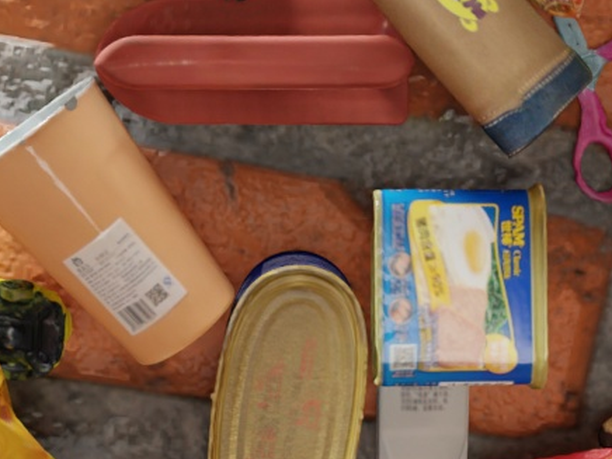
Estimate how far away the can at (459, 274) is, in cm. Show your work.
Endpoints: (462, 189), (462, 384)
Physical size: about 9.7 cm
Size in pixels = 384 - 189 = 195 px
Focal length: about 1290 px
Distance from the camera = focal length * physical size / size in pixels = 1290 * 9.7 / 195 = 64.2 cm
